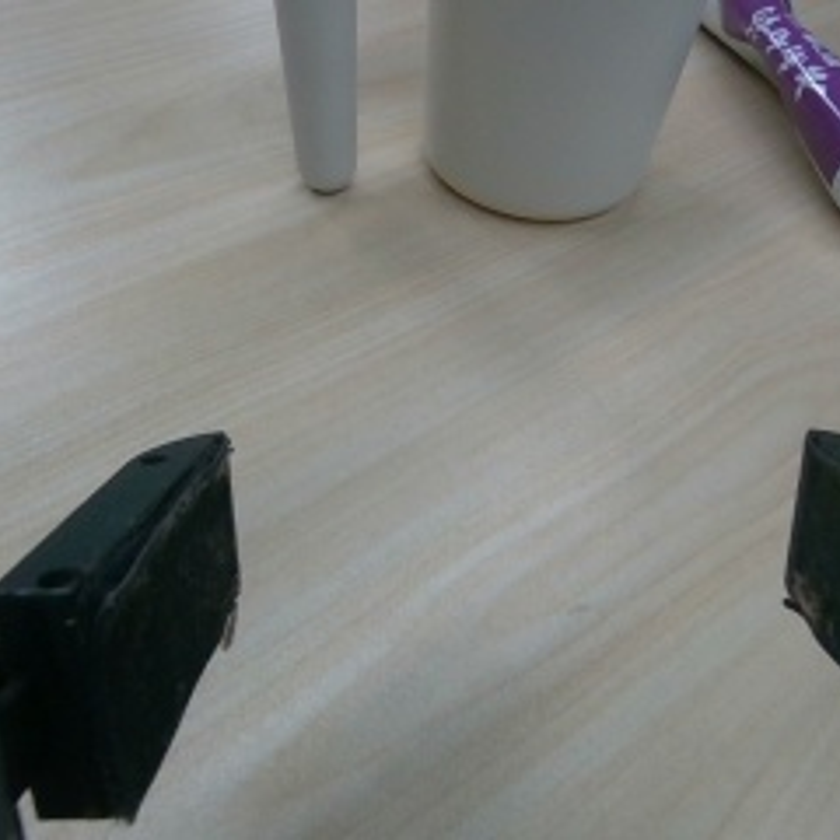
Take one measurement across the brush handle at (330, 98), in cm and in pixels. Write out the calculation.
True span ≈ 1.7 cm
Edges: (288, 98), (355, 98)
Span in the image = 355 - 288 = 67 px
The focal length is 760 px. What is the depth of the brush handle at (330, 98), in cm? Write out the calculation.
Depth = focal length · true span / span in the image = 760 · 1.7 / 67 = 19.3 cm
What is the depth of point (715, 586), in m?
0.153
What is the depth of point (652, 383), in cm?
18.7
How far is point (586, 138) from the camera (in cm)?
20.0
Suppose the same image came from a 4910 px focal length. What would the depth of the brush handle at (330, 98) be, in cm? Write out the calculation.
Depth = focal length · true span / span in the image = 4910 · 1.7 / 67 = 124.6 cm
